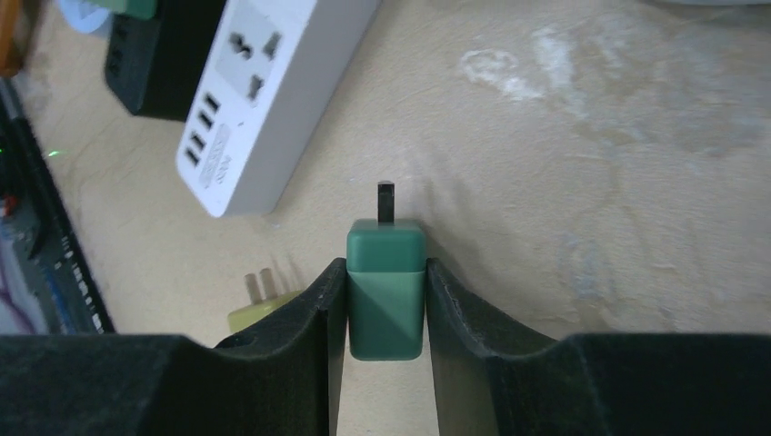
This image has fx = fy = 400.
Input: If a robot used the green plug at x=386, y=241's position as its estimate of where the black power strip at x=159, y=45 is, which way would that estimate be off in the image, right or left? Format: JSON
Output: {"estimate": "right"}
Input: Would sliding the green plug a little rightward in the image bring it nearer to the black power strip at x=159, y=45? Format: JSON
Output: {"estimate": "no"}
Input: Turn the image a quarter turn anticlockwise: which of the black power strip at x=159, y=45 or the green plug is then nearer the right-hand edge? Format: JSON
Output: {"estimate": "the green plug"}
